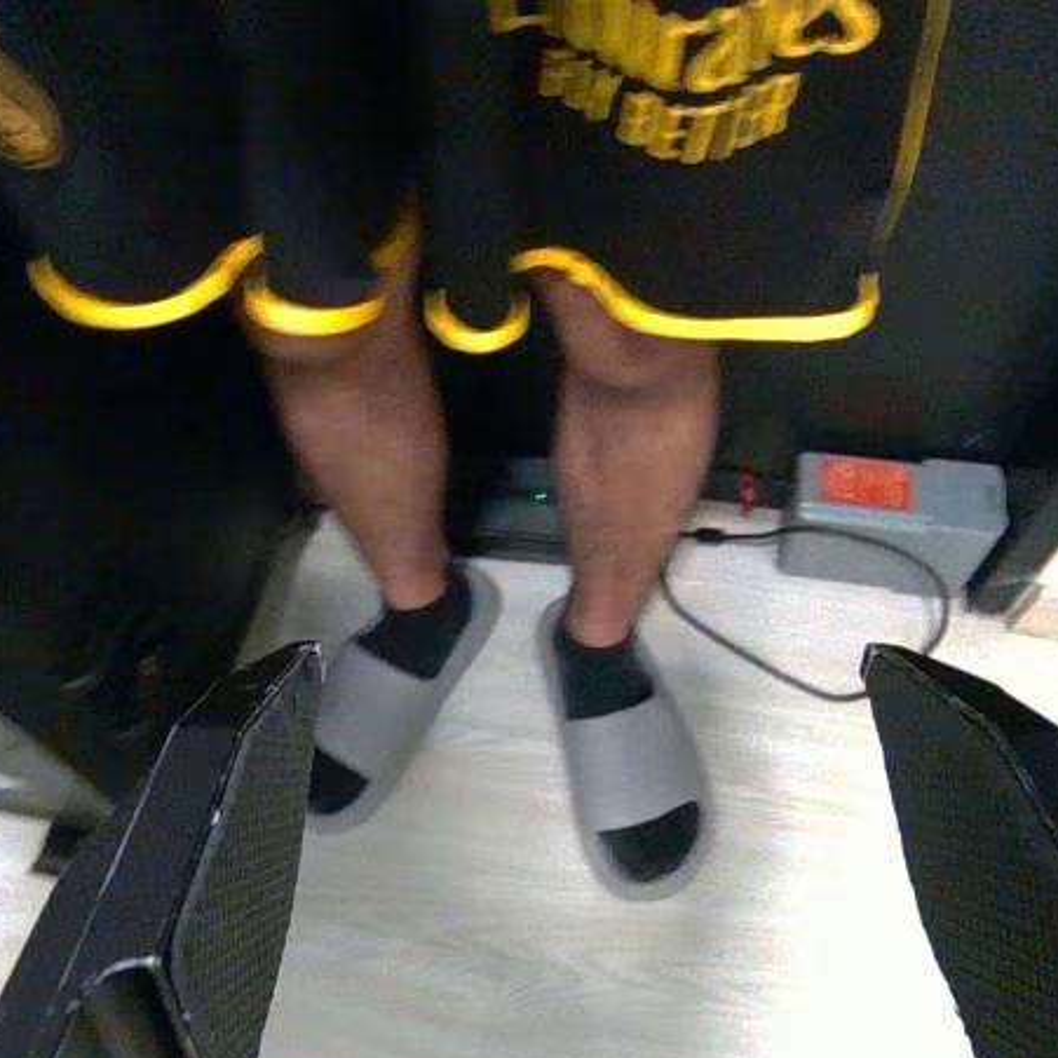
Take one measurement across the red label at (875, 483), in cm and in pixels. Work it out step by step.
Actual span ≈ 7.2 cm
Endpoints: (823, 478), (911, 488)
Apparent span = sqrt((911 - 823)^2 + (488 - 478)^2) = 89 px
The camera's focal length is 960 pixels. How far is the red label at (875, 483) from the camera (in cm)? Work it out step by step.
Depth = focal length * actual span / apparent span = 960 * 7.2 / 89 = 77.7 cm
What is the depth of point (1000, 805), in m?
0.08
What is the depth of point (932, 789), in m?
0.10
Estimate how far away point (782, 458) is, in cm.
84.4
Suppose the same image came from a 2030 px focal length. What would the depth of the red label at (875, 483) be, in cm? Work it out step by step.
Depth = focal length * actual span / apparent span = 2030 * 7.2 / 89 = 164.2 cm
